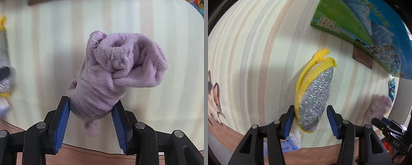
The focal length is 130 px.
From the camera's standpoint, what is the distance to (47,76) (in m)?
0.164

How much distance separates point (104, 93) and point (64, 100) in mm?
37

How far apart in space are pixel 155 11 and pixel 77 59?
104 mm

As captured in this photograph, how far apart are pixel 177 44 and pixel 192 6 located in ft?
0.165

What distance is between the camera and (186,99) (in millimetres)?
140

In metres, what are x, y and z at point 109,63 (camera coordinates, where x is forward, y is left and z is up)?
(0.081, -0.005, 0.011)

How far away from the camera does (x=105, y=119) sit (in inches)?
6.55

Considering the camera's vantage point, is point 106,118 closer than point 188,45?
No

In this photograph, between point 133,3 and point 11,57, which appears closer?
point 133,3

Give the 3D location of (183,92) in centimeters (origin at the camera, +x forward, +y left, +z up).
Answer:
(13.8, -9.8, -1.5)

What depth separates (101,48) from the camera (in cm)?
8.1

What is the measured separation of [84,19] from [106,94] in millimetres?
91

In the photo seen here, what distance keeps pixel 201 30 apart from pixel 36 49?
208 millimetres

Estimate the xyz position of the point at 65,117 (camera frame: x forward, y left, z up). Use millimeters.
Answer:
(96, 27, -27)

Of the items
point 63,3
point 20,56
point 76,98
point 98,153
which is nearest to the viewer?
point 76,98

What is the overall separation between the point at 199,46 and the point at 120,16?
9.9cm

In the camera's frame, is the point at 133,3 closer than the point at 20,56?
Yes

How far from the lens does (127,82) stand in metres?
0.083

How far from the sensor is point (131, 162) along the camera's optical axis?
0.185 m

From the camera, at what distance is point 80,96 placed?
0.100 m

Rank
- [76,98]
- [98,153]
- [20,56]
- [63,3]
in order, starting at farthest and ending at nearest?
[98,153]
[20,56]
[63,3]
[76,98]

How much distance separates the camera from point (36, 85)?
0.566 ft

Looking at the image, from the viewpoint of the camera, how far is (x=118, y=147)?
178mm
